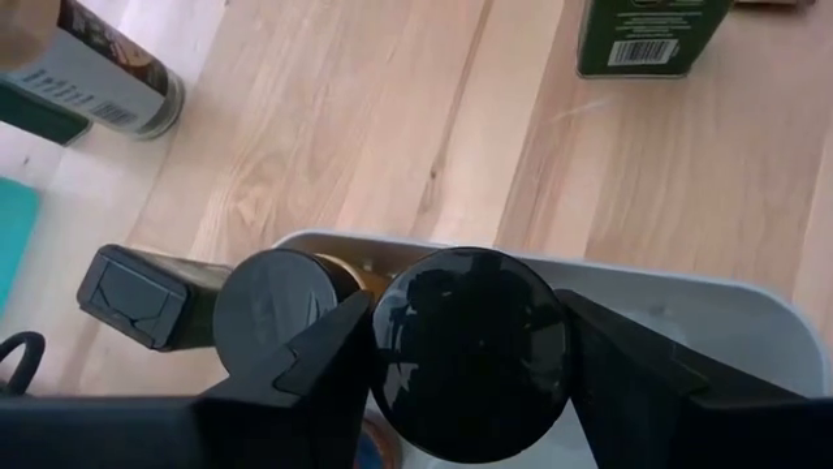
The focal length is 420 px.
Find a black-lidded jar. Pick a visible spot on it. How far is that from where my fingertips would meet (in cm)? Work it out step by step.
Where the fingertips would meet: pixel (458, 312), depth ~ 11.0 cm
Black-lidded jar: pixel (469, 352), depth ~ 8.3 cm
Forward = object depth - fingertip depth = 8.3 - 11.0 = -2.7 cm
Right of the fingertips ~ 0.0 cm
Down from the fingertips ~ 0.3 cm
Straight-line distance = sqrt(forward**2 + right**2 + down**2) = sqrt((-2.7)**2 + 0.0**2 + 0.3**2) = 2.7 cm
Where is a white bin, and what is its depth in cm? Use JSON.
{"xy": [729, 313], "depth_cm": 19.2}
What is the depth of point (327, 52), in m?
0.28
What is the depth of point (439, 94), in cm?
25.5
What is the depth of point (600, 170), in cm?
22.6
